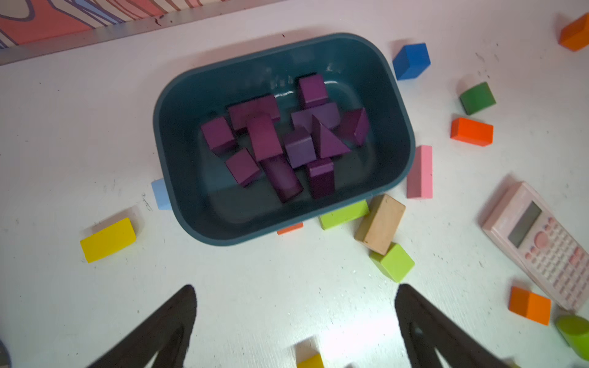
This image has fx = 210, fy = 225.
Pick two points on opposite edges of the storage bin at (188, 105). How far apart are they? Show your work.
Actual span ≈ 24.1 cm
Edge pixels: (162, 173), (400, 96)
Apparent span = √((400 − 162)² + (173 − 96)²) = 250 px
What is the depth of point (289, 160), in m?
0.233
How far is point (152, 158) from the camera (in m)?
0.250
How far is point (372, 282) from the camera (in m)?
0.250
